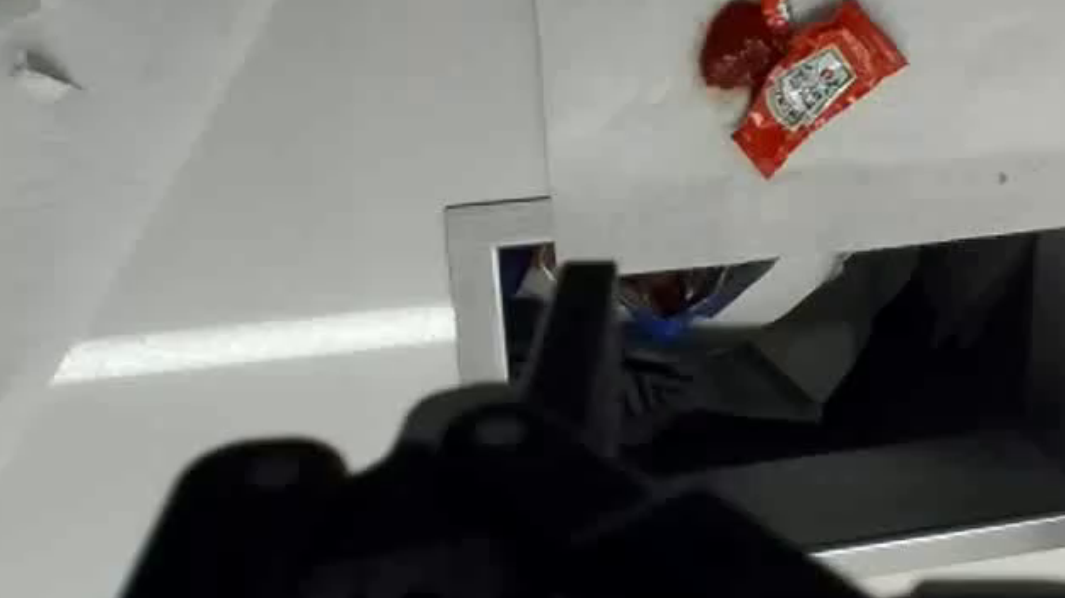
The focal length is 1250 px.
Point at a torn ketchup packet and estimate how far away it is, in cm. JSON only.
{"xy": [838, 63], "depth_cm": 46.8}
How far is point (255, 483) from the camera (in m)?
0.104
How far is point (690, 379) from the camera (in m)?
0.761
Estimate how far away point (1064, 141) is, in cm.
50.4
